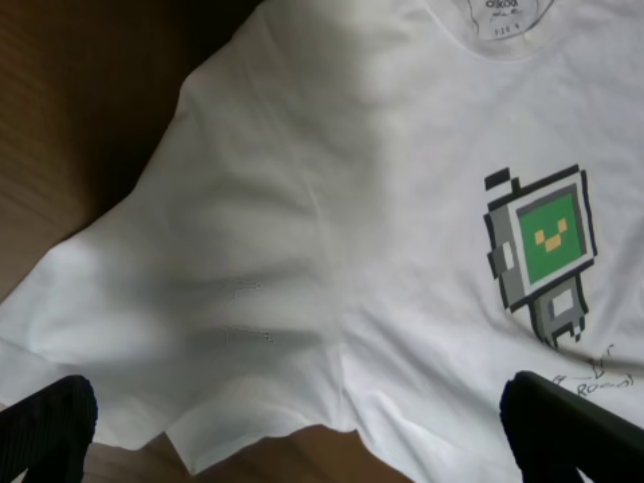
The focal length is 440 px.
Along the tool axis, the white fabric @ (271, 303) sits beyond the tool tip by 13 cm.
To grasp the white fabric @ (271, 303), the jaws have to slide left.
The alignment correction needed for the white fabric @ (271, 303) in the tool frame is 2 cm to the left and 6 cm down.
